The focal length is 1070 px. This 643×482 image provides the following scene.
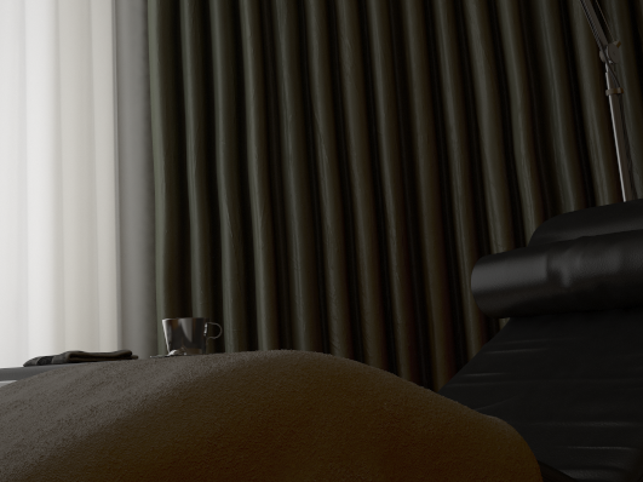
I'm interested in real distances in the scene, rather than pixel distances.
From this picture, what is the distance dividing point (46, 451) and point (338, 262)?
6.61ft

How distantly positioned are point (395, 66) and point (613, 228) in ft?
3.94

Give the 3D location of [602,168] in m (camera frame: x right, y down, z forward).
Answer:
(0.77, -0.20, 3.01)

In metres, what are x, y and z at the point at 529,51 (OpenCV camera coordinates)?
(0.61, -0.56, 3.16)

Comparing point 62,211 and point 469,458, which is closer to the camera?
point 469,458

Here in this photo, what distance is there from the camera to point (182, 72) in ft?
10.7

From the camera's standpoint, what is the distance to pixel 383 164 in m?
3.11

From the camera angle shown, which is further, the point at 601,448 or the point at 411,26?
the point at 411,26

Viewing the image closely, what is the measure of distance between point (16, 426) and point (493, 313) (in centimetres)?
121

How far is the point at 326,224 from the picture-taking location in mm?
3086

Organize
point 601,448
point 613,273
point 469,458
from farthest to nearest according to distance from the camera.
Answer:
point 613,273, point 601,448, point 469,458

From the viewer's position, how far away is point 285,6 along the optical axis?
3.16m

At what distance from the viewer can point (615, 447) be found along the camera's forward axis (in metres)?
1.65

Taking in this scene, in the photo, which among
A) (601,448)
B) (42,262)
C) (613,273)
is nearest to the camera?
(601,448)

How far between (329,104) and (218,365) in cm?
199

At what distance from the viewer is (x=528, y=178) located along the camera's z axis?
3.05m

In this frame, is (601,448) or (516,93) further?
(516,93)

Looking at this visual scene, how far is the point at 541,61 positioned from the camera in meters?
3.11

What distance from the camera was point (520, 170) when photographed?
10.1ft

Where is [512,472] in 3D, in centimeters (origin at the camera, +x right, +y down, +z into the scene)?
(23, 28, 139)

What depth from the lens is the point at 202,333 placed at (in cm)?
217

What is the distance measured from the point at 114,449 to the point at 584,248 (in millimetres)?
1191

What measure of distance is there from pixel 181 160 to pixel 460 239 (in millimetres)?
855
